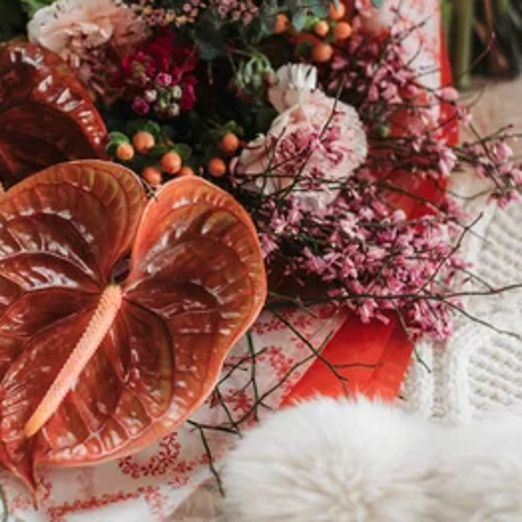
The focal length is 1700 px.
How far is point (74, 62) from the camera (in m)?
0.78
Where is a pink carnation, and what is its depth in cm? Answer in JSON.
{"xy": [303, 142], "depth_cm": 76.2}
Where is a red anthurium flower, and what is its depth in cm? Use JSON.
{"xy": [102, 313], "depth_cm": 71.1}
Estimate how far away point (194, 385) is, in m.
0.71
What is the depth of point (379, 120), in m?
0.81
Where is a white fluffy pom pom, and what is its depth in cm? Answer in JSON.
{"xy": [337, 501], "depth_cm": 65.7}
